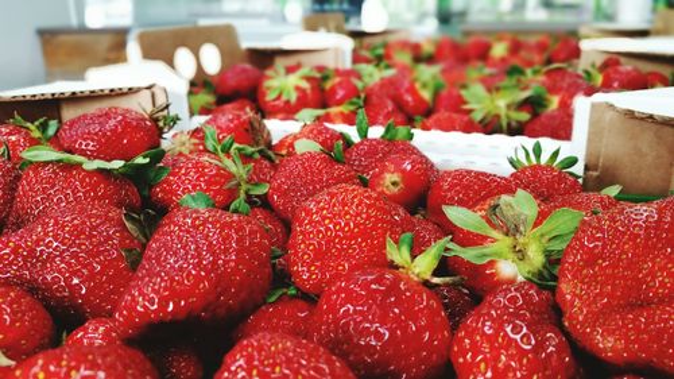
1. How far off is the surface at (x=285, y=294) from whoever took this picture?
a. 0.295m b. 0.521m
a. 0.295m
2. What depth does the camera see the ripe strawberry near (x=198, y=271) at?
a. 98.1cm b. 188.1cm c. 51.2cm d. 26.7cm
d. 26.7cm
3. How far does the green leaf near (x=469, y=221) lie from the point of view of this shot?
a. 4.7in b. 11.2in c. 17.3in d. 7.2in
b. 11.2in
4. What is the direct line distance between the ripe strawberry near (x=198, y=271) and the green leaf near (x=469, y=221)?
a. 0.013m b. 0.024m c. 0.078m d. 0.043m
c. 0.078m
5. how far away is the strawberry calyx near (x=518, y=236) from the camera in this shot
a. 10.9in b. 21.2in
a. 10.9in
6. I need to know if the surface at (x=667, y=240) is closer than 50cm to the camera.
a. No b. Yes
b. Yes
